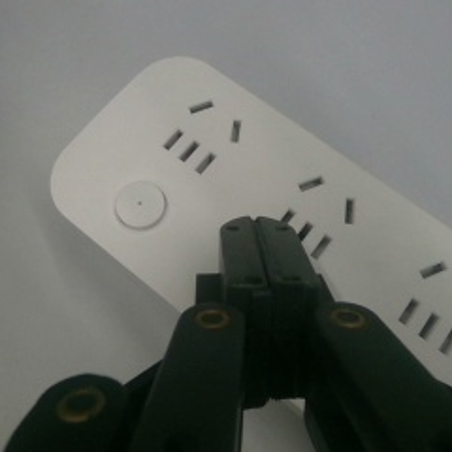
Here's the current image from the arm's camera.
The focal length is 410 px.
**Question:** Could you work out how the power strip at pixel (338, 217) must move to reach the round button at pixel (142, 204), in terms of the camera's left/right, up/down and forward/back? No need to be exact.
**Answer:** 0.06 m to the left / 0.00 m up / 0.00 m back.

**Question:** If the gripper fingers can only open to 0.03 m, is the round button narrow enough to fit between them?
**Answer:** Yep.

